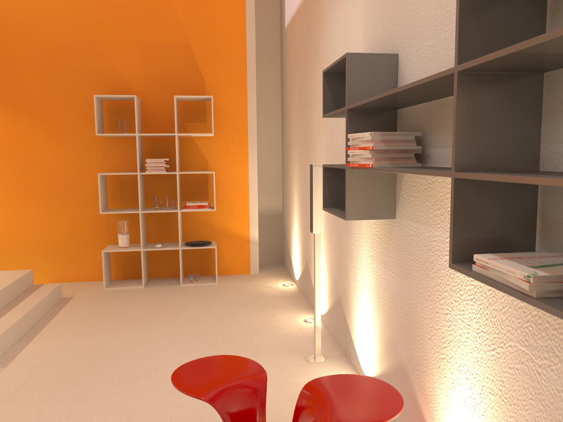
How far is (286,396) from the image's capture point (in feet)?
9.15

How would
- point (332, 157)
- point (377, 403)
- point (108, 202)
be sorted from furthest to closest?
point (108, 202) > point (332, 157) > point (377, 403)

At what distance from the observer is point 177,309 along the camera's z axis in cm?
441

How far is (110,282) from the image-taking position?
5.35 metres

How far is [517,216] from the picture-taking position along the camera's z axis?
1350 mm

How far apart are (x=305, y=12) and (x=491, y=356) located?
3.62 meters

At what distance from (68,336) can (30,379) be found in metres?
0.75

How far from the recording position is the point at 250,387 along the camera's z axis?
2.01 meters

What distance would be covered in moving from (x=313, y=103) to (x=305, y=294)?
1814 millimetres

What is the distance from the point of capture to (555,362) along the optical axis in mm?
1302

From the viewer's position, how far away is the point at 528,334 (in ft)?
4.63

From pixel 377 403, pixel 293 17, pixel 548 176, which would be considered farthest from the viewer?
pixel 293 17

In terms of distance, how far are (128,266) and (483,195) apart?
4.80 m

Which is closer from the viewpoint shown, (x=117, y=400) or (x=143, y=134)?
(x=117, y=400)

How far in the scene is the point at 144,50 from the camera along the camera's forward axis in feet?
17.3

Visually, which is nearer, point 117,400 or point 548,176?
point 548,176

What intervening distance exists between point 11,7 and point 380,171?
16.0 ft

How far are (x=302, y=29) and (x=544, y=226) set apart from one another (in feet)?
12.1

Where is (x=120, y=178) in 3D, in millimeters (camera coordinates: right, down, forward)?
(-1776, -355, 5384)

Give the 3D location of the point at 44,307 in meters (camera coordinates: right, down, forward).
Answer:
(-2.09, 0.86, 4.31)

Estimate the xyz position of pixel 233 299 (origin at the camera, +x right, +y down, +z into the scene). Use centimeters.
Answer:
(-46, 86, 470)

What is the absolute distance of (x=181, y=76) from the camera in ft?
17.6

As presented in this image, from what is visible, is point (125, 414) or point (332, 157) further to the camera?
point (332, 157)
